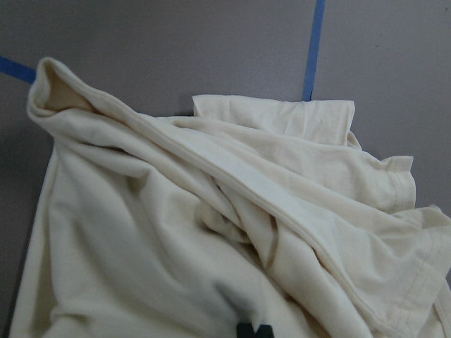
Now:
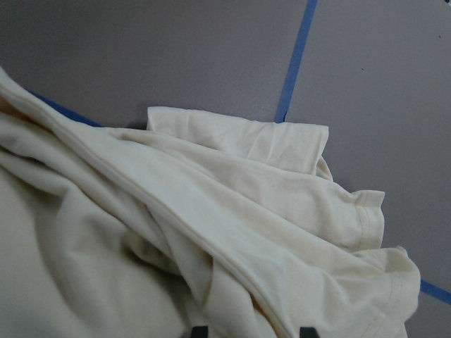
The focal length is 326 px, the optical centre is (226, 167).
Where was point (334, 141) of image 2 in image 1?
[359, 114]
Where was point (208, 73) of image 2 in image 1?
[237, 62]
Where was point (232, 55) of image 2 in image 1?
[256, 44]
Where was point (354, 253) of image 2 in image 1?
[393, 215]
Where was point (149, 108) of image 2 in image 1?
[193, 97]
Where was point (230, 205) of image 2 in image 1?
[276, 178]
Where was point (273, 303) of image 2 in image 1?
[332, 256]
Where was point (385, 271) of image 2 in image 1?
[423, 228]
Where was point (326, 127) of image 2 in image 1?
[352, 102]
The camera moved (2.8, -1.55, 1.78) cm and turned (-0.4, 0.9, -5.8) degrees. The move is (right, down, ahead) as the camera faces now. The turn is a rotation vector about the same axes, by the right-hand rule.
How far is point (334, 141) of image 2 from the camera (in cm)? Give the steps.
In image 1: (359, 114)
Lens distortion: small
Corrected for the turn = (359, 114) rotated by (0.4, -0.9, 5.8) degrees = (358, 125)
Shift in x = 358 - 334 = 24 px
Pixels from centre = 358 - 226 = 132 px
Depth = (focal length * move right - pixels from centre * move ahead) / shift = (326 * 2.8 - 132 * 1.78) / 24 = (912.8 - 234.96) / 24 = 677.84 / 24 = 28.2 cm
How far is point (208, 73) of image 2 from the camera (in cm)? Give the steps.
In image 1: (237, 62)
Lens distortion: small
Corrected for the turn = (237, 62) rotated by (0.4, -0.9, 5.8) degrees = (243, 61)
Shift in x = 243 - 208 = 35 px
Pixels from centre = 243 - 226 = 17 px
Depth = (focal length * move right - pixels from centre * move ahead) / shift = (326 * 2.8 - 17 * 1.78) / 35 = (912.8 - 30.26) / 35 = 882.54 / 35 = 25.2 cm
